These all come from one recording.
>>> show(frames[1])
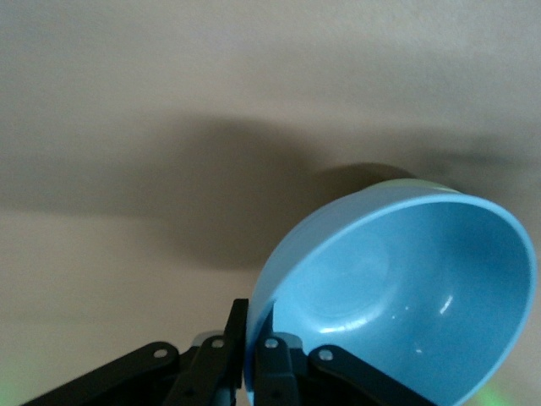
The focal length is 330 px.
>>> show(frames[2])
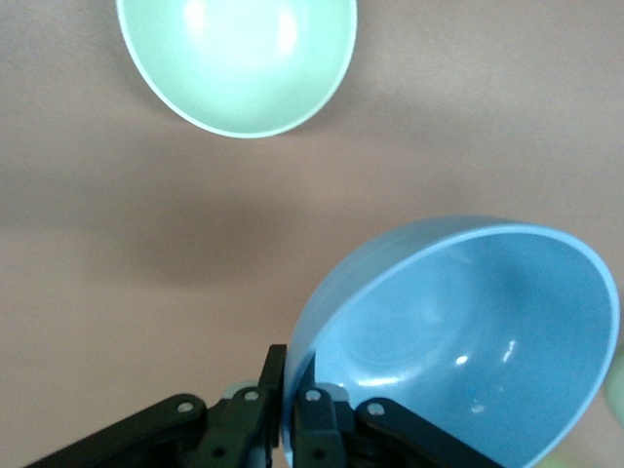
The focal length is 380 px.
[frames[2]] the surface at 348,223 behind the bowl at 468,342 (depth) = 0.15 m
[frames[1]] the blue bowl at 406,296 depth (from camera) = 0.20 m
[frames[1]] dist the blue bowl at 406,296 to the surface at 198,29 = 0.21 m
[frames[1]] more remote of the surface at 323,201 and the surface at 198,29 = the surface at 323,201
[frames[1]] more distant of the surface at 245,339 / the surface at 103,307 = the surface at 103,307
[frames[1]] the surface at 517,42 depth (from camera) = 0.22 m
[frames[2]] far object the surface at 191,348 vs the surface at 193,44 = the surface at 191,348
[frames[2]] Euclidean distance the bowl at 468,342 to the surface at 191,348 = 0.27 m
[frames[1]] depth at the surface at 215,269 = 0.29 m
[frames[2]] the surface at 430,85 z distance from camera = 0.31 m
